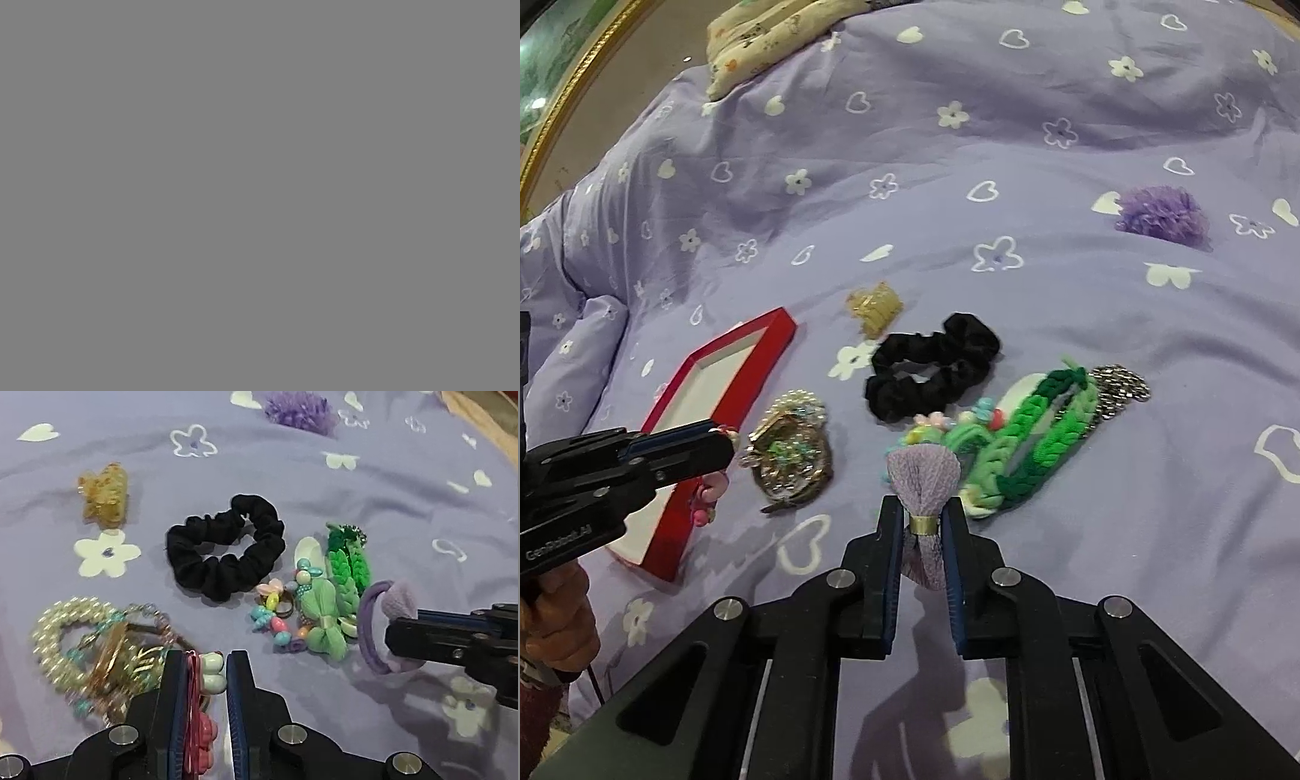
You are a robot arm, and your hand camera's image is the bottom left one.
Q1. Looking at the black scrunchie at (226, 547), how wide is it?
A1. 55mm

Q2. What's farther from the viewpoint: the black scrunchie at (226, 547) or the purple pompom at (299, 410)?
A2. The purple pompom

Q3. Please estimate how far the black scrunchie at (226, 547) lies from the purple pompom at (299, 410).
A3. 212mm

